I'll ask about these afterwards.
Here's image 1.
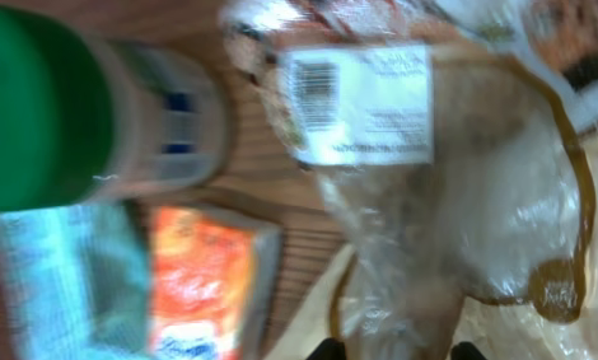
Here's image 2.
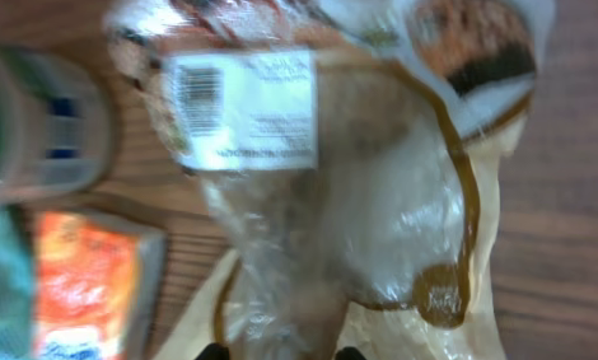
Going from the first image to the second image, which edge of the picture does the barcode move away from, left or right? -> Right
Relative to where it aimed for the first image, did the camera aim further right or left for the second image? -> Right
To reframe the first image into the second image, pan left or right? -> Right
